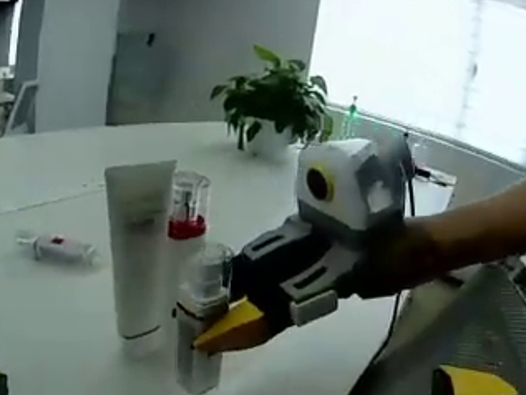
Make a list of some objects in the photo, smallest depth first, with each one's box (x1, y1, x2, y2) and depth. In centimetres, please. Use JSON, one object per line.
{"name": "white squeeze tube", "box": [105, 161, 176, 357], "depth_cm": 25.1}
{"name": "small white packet", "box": [17, 231, 98, 266], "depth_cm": 42.2}
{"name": "green potted plant", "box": [211, 45, 332, 158], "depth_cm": 103.7}
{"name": "green plastic bottle", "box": [338, 96, 358, 139], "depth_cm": 164.4}
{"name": "gray mesh chair", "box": [5, 81, 38, 136], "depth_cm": 180.1}

